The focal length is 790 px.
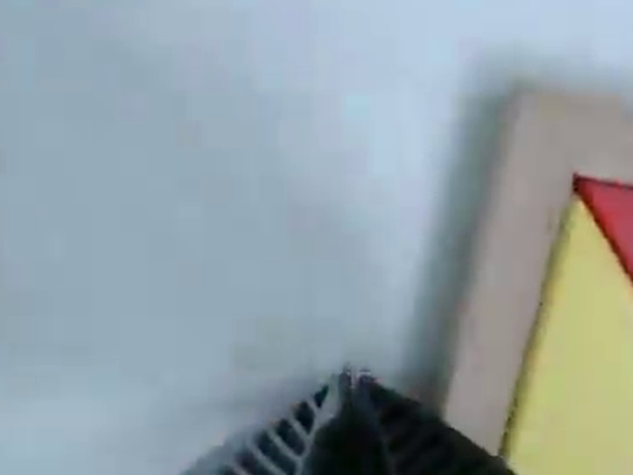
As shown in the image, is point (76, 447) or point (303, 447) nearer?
point (303, 447)

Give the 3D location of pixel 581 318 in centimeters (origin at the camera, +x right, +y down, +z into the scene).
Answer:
(4.2, 1.3, 12.1)

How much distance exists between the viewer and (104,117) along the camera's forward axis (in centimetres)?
11.3

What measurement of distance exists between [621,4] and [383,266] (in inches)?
1.99

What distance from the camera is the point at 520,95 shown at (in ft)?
0.37

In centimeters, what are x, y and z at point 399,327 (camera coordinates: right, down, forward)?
(1.3, 1.4, 12.2)

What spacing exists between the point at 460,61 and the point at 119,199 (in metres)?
0.05

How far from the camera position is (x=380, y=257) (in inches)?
4.67

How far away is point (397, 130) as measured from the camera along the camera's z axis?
113mm

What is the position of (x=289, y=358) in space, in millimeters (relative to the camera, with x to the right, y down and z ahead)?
(-4, 19, 123)

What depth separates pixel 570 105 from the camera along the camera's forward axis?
4.41 inches

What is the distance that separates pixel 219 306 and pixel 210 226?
0.01m

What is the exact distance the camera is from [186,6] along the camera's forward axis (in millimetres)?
109

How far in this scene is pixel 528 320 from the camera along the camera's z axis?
0.12 meters

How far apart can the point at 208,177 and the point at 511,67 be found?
0.05 m

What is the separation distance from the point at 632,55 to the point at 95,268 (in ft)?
0.27

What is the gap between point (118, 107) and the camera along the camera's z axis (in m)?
0.11

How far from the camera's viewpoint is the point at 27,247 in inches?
4.65

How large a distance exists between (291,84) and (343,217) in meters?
0.02
